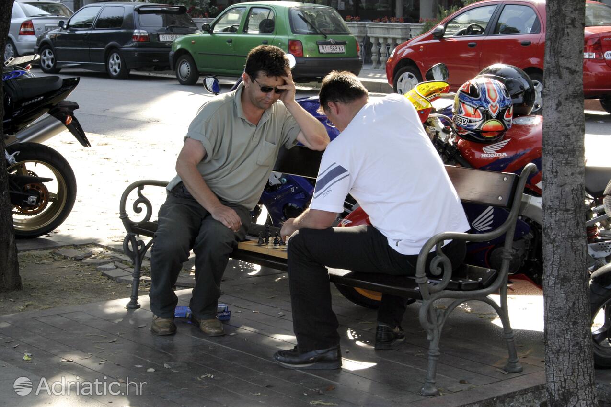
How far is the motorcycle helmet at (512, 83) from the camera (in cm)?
484.4
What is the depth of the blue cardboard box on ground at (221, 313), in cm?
471.9
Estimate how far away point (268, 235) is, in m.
4.895
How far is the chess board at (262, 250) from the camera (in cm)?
460.2
